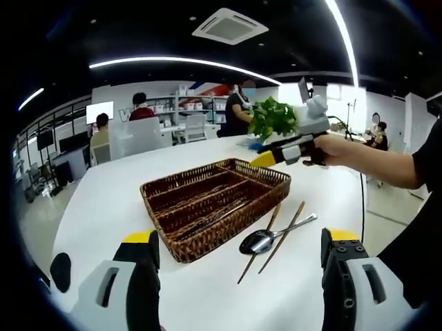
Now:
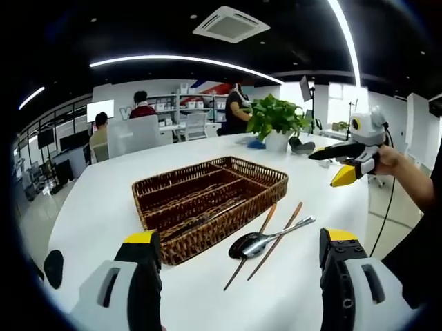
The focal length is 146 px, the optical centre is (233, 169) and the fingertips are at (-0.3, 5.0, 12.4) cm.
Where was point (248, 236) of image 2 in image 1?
[256, 234]
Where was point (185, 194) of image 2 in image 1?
[193, 195]
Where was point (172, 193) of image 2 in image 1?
[180, 194]
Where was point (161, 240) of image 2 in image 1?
[174, 239]
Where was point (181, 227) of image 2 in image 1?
[192, 226]
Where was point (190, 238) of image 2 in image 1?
[204, 236]
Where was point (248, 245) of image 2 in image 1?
[256, 242]
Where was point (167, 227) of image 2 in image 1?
[178, 227]
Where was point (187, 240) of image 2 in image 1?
[202, 238]
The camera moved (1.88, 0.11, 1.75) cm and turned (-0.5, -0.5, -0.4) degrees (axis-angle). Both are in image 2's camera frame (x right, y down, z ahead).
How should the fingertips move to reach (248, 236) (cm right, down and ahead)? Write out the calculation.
In image 1: (256, 234)
Lens distortion: small
With the camera's turn undone = (256, 234) rotated by (0.5, 0.5, 0.4) degrees = (257, 233)
Disparity in x = 257 - 248 = 9 px, too small to triangulate
Depth: about 22.9 cm
Right of the camera: about 2.5 cm
Down from the camera: about 11.5 cm
Offset = (right, down, depth) - fingertips = (2.5, 11.5, 22.9) - (-0.3, 5.0, 12.4) = (2.8, 6.5, 10.5) cm
If I closed now, would that point be between the fingertips? no
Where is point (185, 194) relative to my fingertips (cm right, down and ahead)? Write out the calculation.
In image 1: (193, 195)
Lens distortion: small
With the camera's turn undone = (193, 195) rotated by (0.5, 0.5, 0.4) degrees = (194, 193)
Disparity in x = 194 - 185 = 9 px, too small to triangulate
Depth: about 35.4 cm
Right of the camera: about -12.3 cm
Down from the camera: about 6.5 cm
Offset = (right, down, depth) - fingertips = (-12.3, 6.5, 35.4) - (-0.3, 5.0, 12.4) = (-12.0, 1.5, 23.0) cm
If I closed now, would that point be between the fingertips? no
